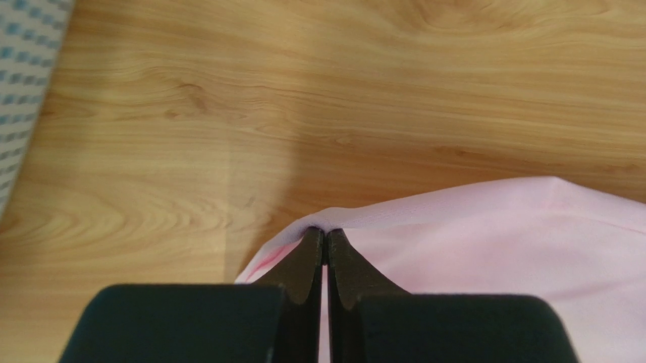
Prompt: Give me the range from the camera to the pink cloth located at (485,242). Roughly is fine. Don't use digits.
Response: Twenty-five centimetres

Prompt: Depth of the spot at (221,251) from the viewer? Roughly is fine. Don't use digits.
Response: Twenty-four centimetres

Prompt: Which is the more distant of the spot at (330,128) and the spot at (572,266)?
Response: The spot at (572,266)

Prompt: Guess how far the spot at (265,48) is from the lens. Roughly is fine. Don't use digits.
Response: Twenty-one centimetres

Prompt: Distance from camera to the spot at (31,127) minus distance to the spot at (291,277): what is it? Roughly is fine. Don't use digits.
Response: Eleven centimetres

